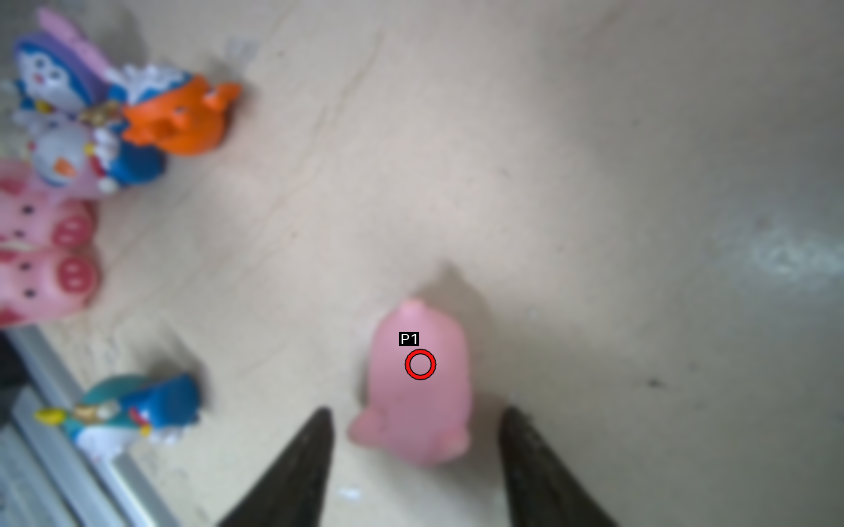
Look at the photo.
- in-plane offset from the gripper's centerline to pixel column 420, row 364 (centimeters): right 0.2, up 2.5
